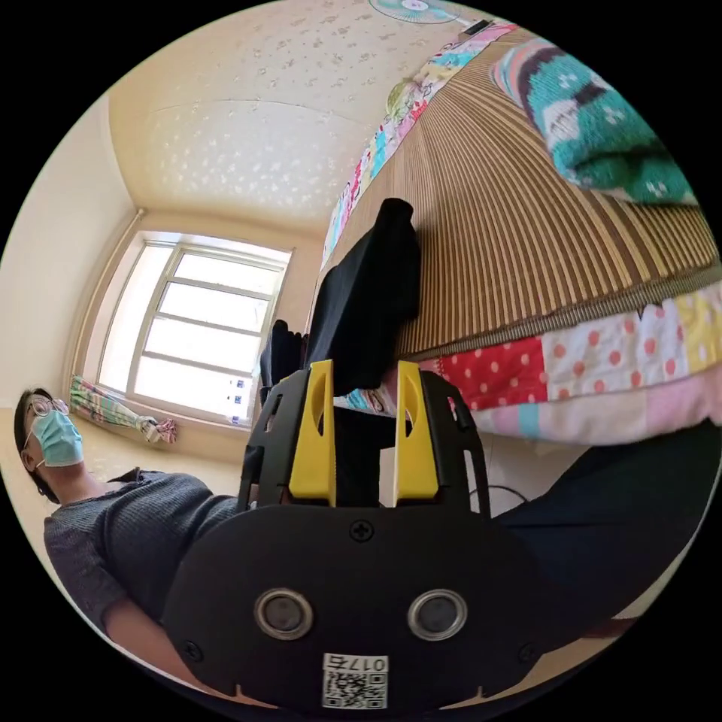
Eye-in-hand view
What's the camera depth reading for point [232, 292] in metres? Reply in plain English.
Estimated at 1.98 meters.
What's the depth of point [221, 301] in this frame in metres? Reply in plain English.
Maybe 1.94 meters.
How far into the scene is point [207, 233], counting from the camera in metres? Reply in plain English.
Estimated at 1.67 meters.
depth from camera for point [237, 386]
I need it in metres. Reply in plain English.
I'd say 1.91 meters.
Could you tell me how far apart point [207, 233] and point [221, 301] really are in metres? Reply in plain English.
Best guess: 0.82 meters.
Depth reading at point [238, 314] in metres? Reply in plain English.
2.00 meters.
Report the depth value at point [247, 286]. I need it in metres. Reply in plain English.
Point [247, 286] sits about 2.06 meters away.
